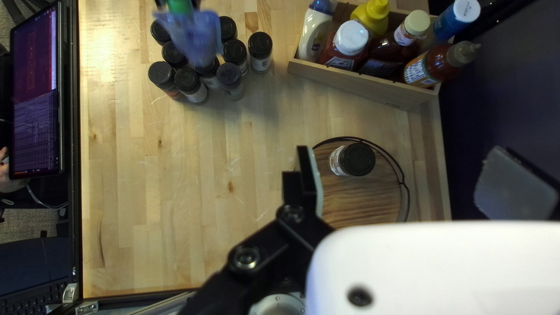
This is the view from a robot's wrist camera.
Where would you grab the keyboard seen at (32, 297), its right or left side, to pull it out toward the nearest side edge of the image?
Left
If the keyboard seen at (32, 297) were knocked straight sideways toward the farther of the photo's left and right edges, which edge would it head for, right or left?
Right
